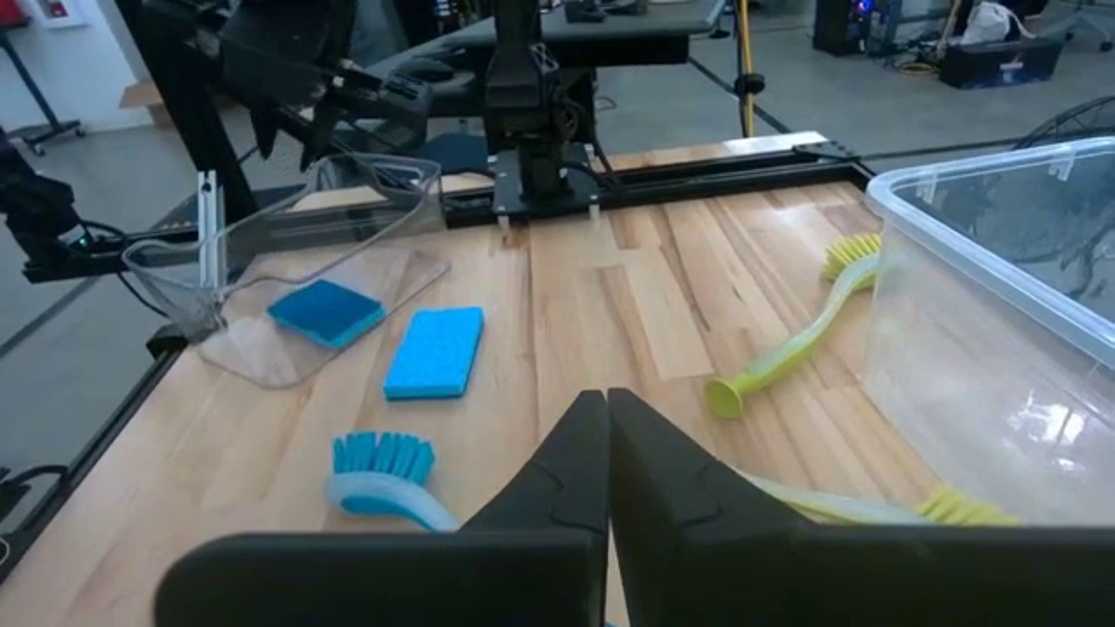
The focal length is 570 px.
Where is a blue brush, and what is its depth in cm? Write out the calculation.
Pixel: (380, 464)
Opposite edges: (389, 514), (405, 434)
Apparent span = sqrt((405 - 389)^2 + (514 - 434)^2) = 82 px
Real span ≈ 5.0 cm
Depth = focal length * real span / apparent span = 570 * 5.0 / 82 = 34.8 cm
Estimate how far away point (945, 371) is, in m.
0.31
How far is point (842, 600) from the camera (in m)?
0.04
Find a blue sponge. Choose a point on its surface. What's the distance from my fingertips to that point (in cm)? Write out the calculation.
Where the fingertips would meet: at (606, 413), depth ≈ 10.9 cm
Blue sponge: at (431, 366), depth ≈ 44.6 cm
Forward = object depth - fingertip depth = 44.6 - 10.9 = 33.7 cm
Right of the fingertips ≈ -10.6 cm
Down from the fingertips ≈ 2.1 cm
Straight-line distance = sqrt(forward^2 + right^2 + down^2) = sqrt(33.7^2 + (-10.6)^2 + 2.1^2) = 35.4 cm
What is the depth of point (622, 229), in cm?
63.3
